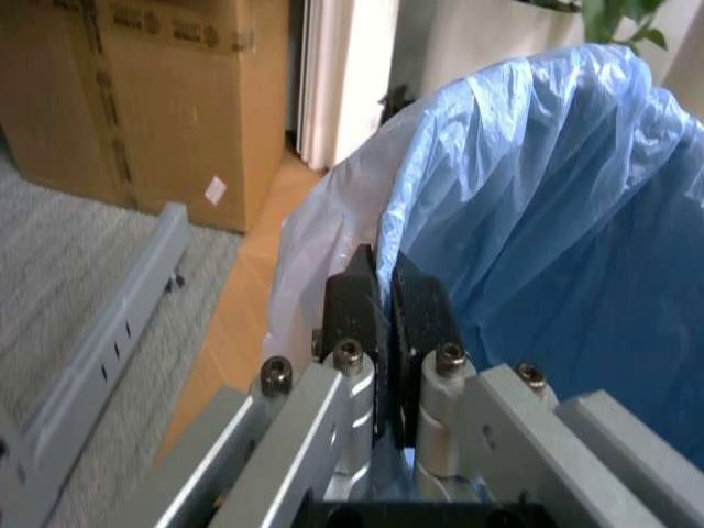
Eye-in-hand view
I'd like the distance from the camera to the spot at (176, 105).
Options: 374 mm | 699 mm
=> 699 mm
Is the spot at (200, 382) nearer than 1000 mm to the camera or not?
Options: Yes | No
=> Yes
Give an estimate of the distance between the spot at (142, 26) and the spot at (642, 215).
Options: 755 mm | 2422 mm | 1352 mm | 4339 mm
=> 755 mm
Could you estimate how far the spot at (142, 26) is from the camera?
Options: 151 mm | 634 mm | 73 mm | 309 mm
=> 634 mm
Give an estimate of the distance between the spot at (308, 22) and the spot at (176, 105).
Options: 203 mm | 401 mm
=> 401 mm
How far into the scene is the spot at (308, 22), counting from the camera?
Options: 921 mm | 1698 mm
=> 921 mm
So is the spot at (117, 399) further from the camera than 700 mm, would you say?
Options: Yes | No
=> No
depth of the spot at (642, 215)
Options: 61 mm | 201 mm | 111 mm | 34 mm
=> 201 mm
